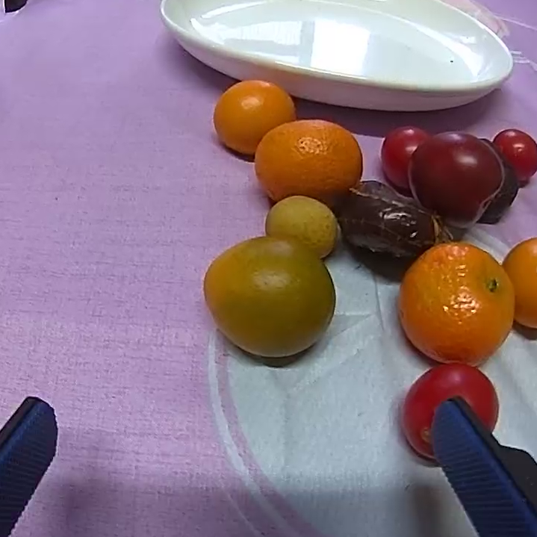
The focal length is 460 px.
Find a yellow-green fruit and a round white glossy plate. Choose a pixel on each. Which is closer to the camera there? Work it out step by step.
Yellow-green fruit: at (269, 293), depth ≈ 13.3 cm
Round white glossy plate: at (343, 40), depth ≈ 31.4 cm
Compare the depths: 13.3 < 31.4
Closer: yellow-green fruit
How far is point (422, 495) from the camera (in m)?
0.121
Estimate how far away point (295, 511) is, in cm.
12.0
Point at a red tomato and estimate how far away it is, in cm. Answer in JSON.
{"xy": [517, 148], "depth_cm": 20.8}
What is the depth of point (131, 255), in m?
0.180
